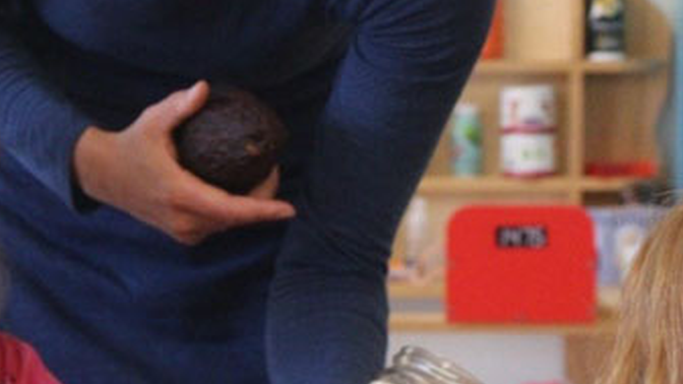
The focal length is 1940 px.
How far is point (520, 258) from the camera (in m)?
2.881
